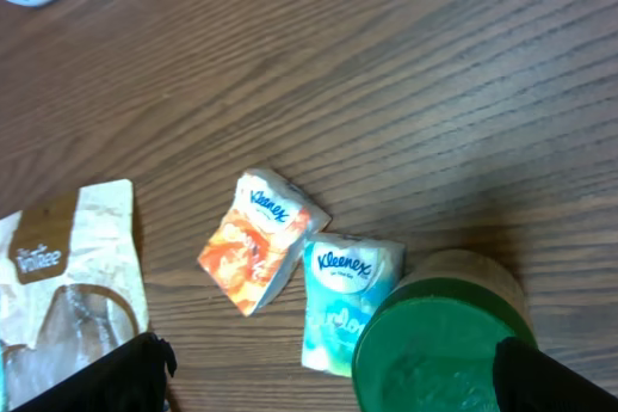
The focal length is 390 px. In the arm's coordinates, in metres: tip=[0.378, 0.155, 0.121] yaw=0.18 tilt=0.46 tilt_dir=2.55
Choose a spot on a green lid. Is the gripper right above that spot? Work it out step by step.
Green lid: pixel (436, 329)
Where the gripper would land: (388, 291)
Error right in the picture ≈ 0.019 m
Error up in the picture ≈ -0.008 m
Picture right, in the arm's axes = (cos(yaw), sin(yaw)) = (cos(0.18), sin(0.18)) = (0.984, 0.179)
Picture up, in the arm's axes = (-sin(yaw), cos(yaw)) = (-0.179, 0.984)
Move = error right × picture right + error up × picture up = 0.019 × (0.984, 0.179) + (-0.008) × (-0.179, 0.984) = (0.020, -0.004) m
Goal = tip + move = (0.378, 0.155) + (0.020, -0.004) = (0.398, 0.151) m
Distance to move = √(0.020² + (-0.004)²) = 0.02040 m
Lined up (within 0.02 m)? 0.02040 ≥ 0.02, so no
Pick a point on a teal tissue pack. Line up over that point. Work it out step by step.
Teal tissue pack: pixel (354, 263)
Where the gripper would land: (388, 291)
Error right in the picture ≈ -0.028 m
Error up in the picture ≈ -0.002 m
Picture right, in the arm's axes = (cos(yaw), sin(yaw)) = (cos(0.18), sin(0.18)) = (0.984, 0.179)
Picture up, in the arm's axes = (-sin(yaw), cos(yaw)) = (-0.179, 0.984)
Move = error right × picture right + error up × picture up = -0.028 × (0.984, 0.179) + (-0.002) × (-0.179, 0.984) = (-0.027, -0.007) m
Goal = tip + move = (0.378, 0.155) + (-0.027, -0.007) = (0.351, 0.148) m
Distance to move = √((-0.027)² + (-0.007)²) = 0.028 m
Lined up before moving (within 0.02 m)? 0.028 ≥ 0.02, so no
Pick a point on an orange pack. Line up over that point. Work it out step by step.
Orange pack: pixel (253, 248)
Where the gripper would land: (388, 291)
Error right in the picture ≈ -0.089 m
Error up in the picture ≈ 0.000 m
Picture right, in the arm's axes = (cos(yaw), sin(yaw)) = (cos(0.18), sin(0.18)) = (0.984, 0.179)
Picture up, in the arm's axes = (-sin(yaw), cos(yaw)) = (-0.179, 0.984)
Move = error right × picture right + error up × picture up = -0.089 × (0.984, 0.179) + 0.000 × (-0.179, 0.984) = (-0.088, -0.016) m
Goal = tip + move = (0.378, 0.155) + (-0.088, -0.016) = (0.290, 0.139) m
Distance to move = √((-0.088)² + (-0.016)²) = 0.089 m
Lined up before moving (within 0.02 m)? 0.089 ≥ 0.02, so no
